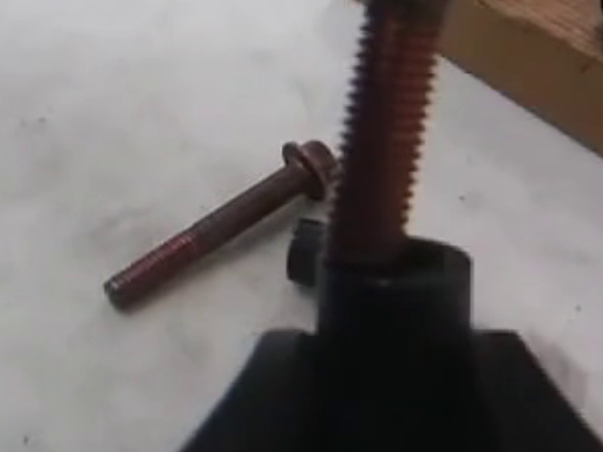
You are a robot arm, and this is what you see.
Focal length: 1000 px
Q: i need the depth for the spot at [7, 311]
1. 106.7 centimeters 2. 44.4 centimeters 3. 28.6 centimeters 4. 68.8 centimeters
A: 3.
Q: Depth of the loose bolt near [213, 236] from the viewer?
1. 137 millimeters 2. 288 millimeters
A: 2.
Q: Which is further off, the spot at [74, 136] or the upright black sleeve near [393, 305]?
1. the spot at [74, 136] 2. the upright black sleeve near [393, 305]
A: 1.
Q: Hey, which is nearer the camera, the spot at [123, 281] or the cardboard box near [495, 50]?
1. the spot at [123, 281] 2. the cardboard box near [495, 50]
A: 1.
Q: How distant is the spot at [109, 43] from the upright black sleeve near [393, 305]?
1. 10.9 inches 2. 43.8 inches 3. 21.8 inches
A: 1.
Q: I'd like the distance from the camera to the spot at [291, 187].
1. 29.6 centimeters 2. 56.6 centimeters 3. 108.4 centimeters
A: 1.
